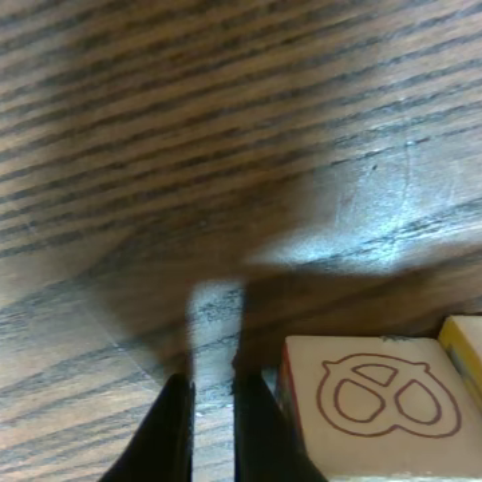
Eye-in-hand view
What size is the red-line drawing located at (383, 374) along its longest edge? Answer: around 2.3 cm
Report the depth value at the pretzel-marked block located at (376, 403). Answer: 7.4 cm, roughly.
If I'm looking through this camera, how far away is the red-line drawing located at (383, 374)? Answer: It's about 7.9 cm away.
